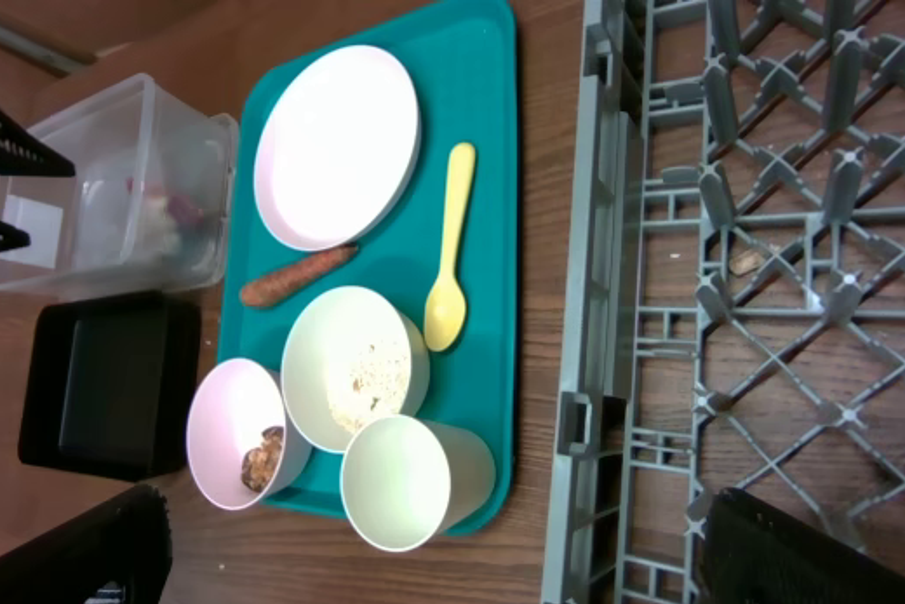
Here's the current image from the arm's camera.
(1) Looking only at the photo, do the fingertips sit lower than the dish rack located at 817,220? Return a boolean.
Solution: True
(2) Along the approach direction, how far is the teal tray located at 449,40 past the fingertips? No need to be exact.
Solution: 44 cm
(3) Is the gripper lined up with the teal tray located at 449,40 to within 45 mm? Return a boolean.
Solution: False
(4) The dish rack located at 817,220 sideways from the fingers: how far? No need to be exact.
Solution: 20 cm right
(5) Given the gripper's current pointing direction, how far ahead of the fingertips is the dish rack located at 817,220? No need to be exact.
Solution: 22 cm
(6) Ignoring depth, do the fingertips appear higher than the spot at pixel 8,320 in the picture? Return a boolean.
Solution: False
